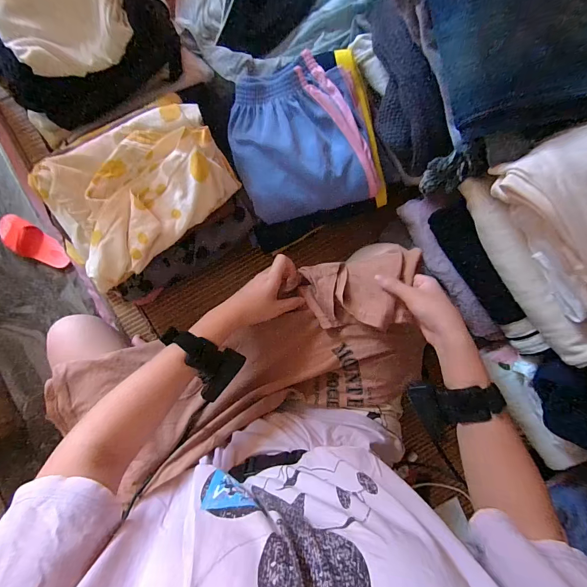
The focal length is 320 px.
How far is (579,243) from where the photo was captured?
13.33 inches

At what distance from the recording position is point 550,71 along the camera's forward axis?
1.157ft

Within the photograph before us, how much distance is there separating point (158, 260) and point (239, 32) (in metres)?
0.462

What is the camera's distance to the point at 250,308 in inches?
16.94

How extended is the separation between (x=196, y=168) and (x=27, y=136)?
44.0 centimetres

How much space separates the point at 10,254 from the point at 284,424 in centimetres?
102.9

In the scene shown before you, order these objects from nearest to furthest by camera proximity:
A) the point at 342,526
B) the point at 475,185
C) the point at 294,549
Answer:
the point at 294,549 < the point at 342,526 < the point at 475,185

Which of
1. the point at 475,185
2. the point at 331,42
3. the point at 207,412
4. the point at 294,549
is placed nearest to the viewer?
the point at 294,549

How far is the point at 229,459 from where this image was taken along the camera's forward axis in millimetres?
427

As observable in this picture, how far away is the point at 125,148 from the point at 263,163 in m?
0.190

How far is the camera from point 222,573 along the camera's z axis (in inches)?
7.87

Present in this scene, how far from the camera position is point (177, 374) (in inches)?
14.18

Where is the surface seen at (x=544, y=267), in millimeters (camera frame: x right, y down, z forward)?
(296, -31, 392)

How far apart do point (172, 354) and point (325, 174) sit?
32.9 cm

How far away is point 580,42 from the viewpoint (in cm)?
35.0

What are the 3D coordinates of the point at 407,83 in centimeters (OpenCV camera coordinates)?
(15.7, -28.9, 45.2)

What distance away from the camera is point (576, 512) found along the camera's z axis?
50.7 cm

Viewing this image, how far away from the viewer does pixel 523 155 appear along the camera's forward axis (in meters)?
0.368

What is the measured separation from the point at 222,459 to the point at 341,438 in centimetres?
16.3

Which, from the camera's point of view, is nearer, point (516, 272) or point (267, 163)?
point (516, 272)

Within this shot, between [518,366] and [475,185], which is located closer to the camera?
[475,185]

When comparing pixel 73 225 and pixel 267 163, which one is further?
pixel 267 163

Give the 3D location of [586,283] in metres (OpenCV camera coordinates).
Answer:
(0.314, -0.010, 0.358)
